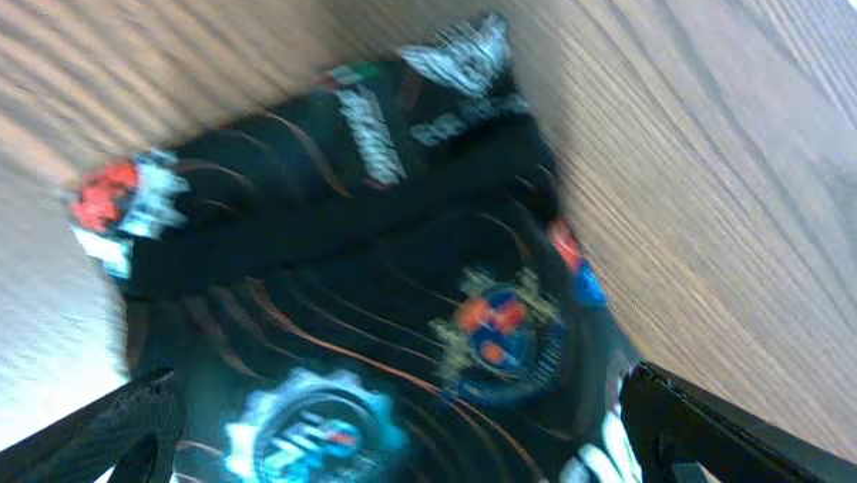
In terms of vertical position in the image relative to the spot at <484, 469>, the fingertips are further up.
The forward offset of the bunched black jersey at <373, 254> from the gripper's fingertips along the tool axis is 6.0 centimeters.
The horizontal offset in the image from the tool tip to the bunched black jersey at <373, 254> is 0.9 centimeters to the left.
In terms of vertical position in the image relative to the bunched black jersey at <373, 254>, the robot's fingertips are further down.
